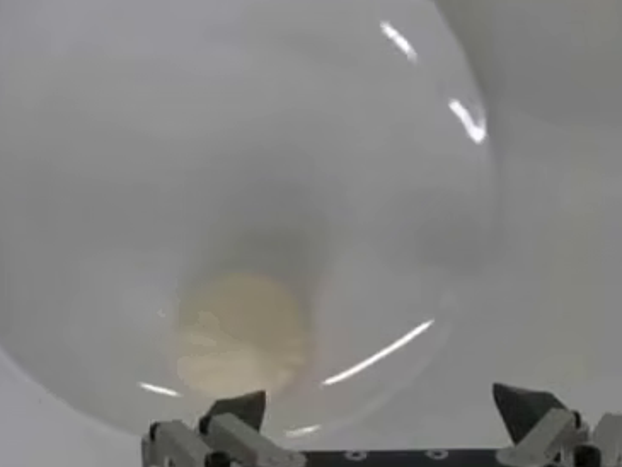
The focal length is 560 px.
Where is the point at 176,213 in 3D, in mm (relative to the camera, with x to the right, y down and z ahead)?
(-78, -11, 336)

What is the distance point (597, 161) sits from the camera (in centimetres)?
40.4

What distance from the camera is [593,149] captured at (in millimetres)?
403

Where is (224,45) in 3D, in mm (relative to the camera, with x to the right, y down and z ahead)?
(-49, -107, 333)

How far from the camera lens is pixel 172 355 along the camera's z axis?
13.21 inches

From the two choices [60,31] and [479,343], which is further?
[479,343]

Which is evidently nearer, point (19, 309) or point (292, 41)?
point (19, 309)

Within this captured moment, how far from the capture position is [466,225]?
36.7cm

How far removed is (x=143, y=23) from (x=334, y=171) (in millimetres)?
134

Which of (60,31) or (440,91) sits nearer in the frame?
(60,31)

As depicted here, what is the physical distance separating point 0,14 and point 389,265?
250 mm

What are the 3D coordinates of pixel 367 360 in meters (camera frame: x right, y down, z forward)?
(0.037, 0.083, 0.361)

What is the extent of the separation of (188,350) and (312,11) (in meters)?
0.213

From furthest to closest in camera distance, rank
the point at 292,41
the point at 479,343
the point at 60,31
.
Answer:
the point at 479,343
the point at 292,41
the point at 60,31

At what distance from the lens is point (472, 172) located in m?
0.360

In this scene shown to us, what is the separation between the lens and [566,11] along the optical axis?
0.392m

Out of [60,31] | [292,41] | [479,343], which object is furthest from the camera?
[479,343]

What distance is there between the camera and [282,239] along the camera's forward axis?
1.151ft

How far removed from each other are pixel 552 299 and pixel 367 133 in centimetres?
18.8

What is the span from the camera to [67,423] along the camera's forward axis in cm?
32.8

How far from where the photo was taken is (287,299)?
35.2 cm

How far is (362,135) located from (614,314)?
246mm

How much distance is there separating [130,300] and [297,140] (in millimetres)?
136
